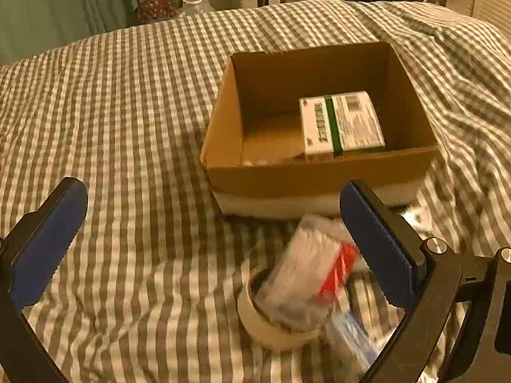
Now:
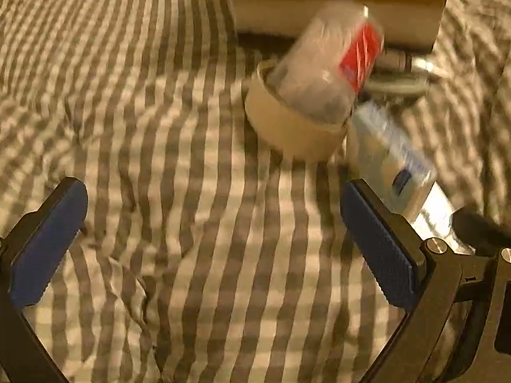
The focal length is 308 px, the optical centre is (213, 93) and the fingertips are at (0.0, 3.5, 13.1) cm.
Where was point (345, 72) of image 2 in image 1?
[323, 296]
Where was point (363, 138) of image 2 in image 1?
[337, 342]
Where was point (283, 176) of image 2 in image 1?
[273, 363]
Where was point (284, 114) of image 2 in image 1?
[270, 331]
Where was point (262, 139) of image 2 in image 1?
[255, 339]
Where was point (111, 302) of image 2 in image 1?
out of view
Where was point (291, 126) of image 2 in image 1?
[278, 335]
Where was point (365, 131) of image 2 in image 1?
[339, 339]
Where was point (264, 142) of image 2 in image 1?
[256, 342]
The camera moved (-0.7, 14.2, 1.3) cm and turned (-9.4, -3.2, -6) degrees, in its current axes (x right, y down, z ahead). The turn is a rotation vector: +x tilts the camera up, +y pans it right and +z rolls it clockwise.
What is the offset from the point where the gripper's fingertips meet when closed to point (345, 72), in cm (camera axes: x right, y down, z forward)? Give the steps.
Match in image 1: (323, 296)
Lens distortion: too large to triangulate
Estimated depth ≈ 18.6 cm
Right of the camera ≈ 8.6 cm
Down from the camera ≈ -1.3 cm
Offset = (right, down, depth) - fingertips = (8.6, -1.3, 18.6) - (0.0, 3.5, 13.1) = (8.6, -4.8, 5.5) cm
Between the fingers? no
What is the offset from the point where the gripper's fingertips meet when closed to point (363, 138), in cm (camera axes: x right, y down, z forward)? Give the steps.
Match in image 1: (337, 342)
Lens distortion: too large to triangulate
Estimated depth ≈ 17.2 cm
Right of the camera ≈ 9.3 cm
Down from the camera ≈ 2.8 cm
Offset = (right, down, depth) - fingertips = (9.3, 2.8, 17.2) - (0.0, 3.5, 13.1) = (9.3, -0.7, 4.1) cm
Between the fingers? no
